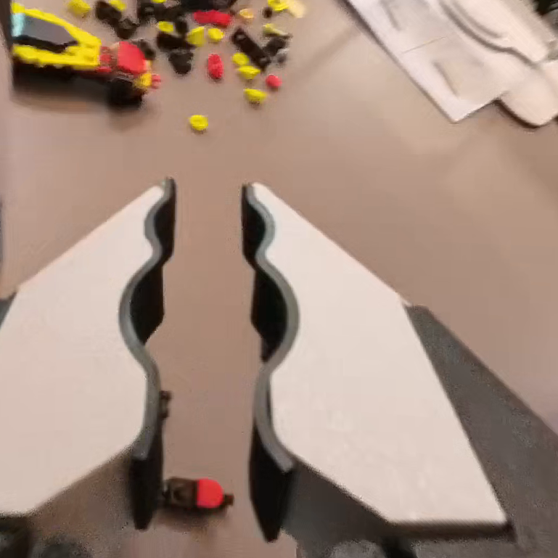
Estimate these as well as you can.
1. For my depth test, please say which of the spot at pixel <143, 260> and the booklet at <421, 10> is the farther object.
the booklet at <421, 10>
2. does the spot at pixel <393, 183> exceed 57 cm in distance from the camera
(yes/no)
no
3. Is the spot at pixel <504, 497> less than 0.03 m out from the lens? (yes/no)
no
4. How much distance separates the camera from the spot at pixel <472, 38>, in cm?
50 cm
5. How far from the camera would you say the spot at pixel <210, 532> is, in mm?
185 mm
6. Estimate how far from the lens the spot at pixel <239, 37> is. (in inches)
13 in
